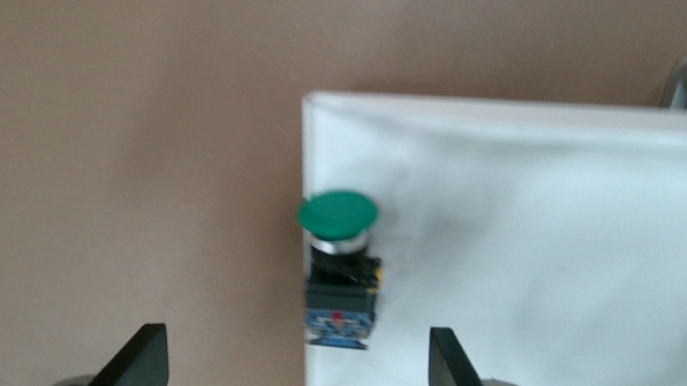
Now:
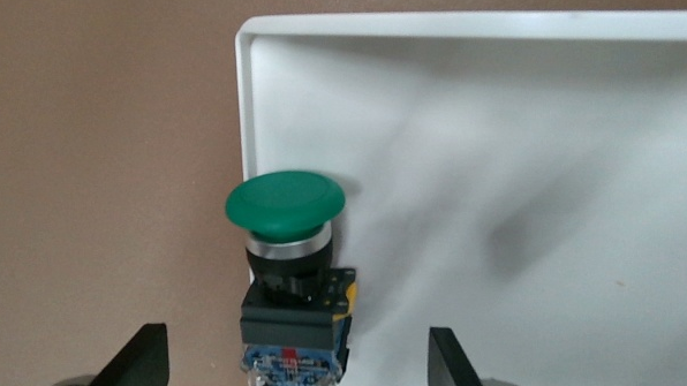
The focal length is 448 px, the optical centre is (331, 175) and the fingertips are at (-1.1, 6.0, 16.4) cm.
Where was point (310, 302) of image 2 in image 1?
[352, 281]
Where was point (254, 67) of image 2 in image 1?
[316, 122]
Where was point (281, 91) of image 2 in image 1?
[335, 138]
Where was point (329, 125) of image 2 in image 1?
[366, 159]
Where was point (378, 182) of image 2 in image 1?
[395, 198]
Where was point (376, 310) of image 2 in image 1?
[394, 286]
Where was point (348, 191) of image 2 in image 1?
[378, 206]
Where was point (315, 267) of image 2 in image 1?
[356, 257]
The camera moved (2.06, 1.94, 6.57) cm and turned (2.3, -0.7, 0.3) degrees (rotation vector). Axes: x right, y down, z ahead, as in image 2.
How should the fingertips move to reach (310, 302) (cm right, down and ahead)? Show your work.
In image 1: (352, 281)
Lens distortion: small
Without the rotation = (352, 281) rotated by (-2.3, 0.7, -0.3) degrees = (358, 300)
Parallax in x = 358 - 310 = 48 px
Pixels from centre = 358 - 331 = 27 px
Depth = (focal length * move right - pixels from centre * move ahead) / parallax = (448 * 2.06 - 27 * 6.57) / 48 = (922.88 - 177.39) / 48 = 745.49 / 48 = 15.5 cm
Right of the camera = (x - centre x) * depth / focal length = (310 - 331) * 15.5 / 448 = -0.7 cm
Down from the camera = (y - centre y) * depth / focal length = (302 - 175) * 15.5 / 448 = 4.4 cm
Offset = (right, down, depth) - fingertips = (-0.7, 4.4, 15.5) - (-1.1, 6.0, 16.4) = (0.4, -1.6, -0.9) cm
If I closed now, would that point be between the fingertips? maybe
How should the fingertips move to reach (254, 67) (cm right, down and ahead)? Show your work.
In image 1: (316, 122)
Lens distortion: small
Without the rotation = (316, 122) rotated by (-2.3, 0.7, -0.3) degrees = (321, 140)
Parallax in y = 140 - 67 = 73 px
Pixels from centre = 140 - 175 = -35 px
Depth = (focal length * move down - pixels from centre * move ahead) / parallax = (448 * 1.94 - (-35) * 6.57) / 73 = (869.12 - (-229.95)) / 73 = 1099.07 / 73 = 15.1 cm
Right of the camera = (x - centre x) * depth / focal length = (254 - 331) * 15.1 / 448 = -2.6 cm
Down from the camera = (y - centre y) * depth / focal length = (67 - 175) * 15.1 / 448 = -3.6 cm
Offset = (right, down, depth) - fingertips = (-2.6, -3.6, 15.1) - (-1.1, 6.0, 16.4) = (-1.5, -9.6, -1.3) cm
If I closed now, would that point be between the fingertips? no
